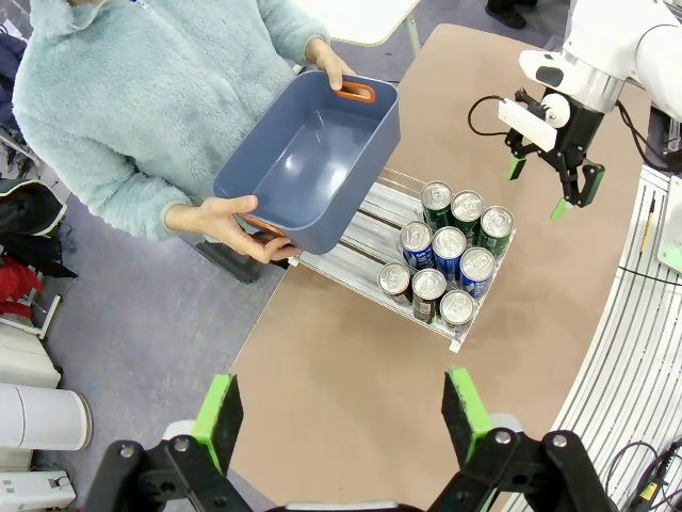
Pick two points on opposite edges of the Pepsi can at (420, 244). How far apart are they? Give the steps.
Physical size ≈ 4.6 cm
Edge pixels: (401, 246), (431, 244)
Size in the image = √((431 − 401)² + (246 − 244)²) = 30 px
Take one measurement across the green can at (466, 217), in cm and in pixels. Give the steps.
Physical size ≈ 4.2 cm
Edge pixels: (453, 216), (480, 220)
Size in the image = √((480 − 453)² + (220 − 216)²) = 27 px
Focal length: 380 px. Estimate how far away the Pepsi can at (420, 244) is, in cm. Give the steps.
Depth = focal length × physical size / size in the image = 380 × 4.6 / 30 = 58.3 cm
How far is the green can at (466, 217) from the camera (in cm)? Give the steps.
Depth = focal length × physical size / size in the image = 380 × 4.2 / 27 = 59.1 cm
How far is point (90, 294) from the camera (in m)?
2.169
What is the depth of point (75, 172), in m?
0.497
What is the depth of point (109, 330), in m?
2.025
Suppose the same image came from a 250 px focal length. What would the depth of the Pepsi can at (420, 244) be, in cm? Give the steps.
Depth = focal length × physical size / size in the image = 250 × 4.6 / 30 = 38.3 cm
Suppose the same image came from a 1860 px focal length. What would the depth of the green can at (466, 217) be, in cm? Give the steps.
Depth = focal length × physical size / size in the image = 1860 × 4.2 / 27 = 289.3 cm
